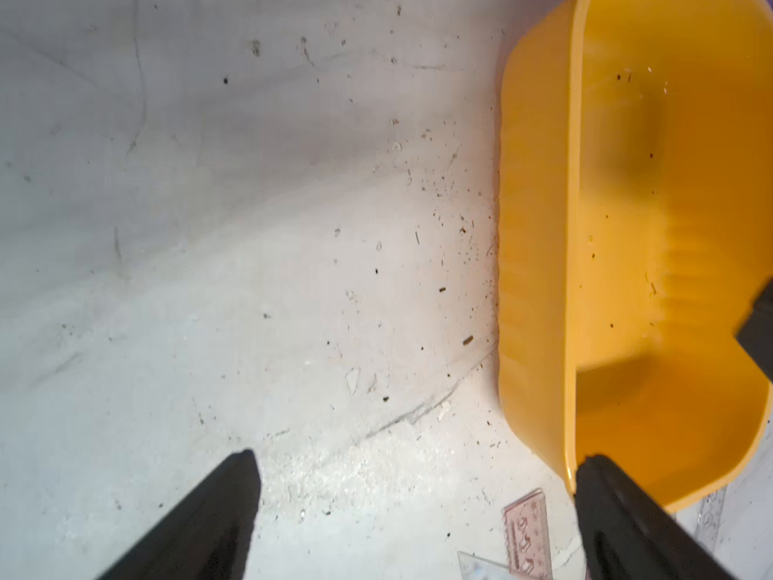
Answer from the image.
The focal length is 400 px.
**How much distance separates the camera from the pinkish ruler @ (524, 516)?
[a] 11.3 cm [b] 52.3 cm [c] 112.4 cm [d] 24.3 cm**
[d]

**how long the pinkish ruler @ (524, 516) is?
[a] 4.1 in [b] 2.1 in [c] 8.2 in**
[b]

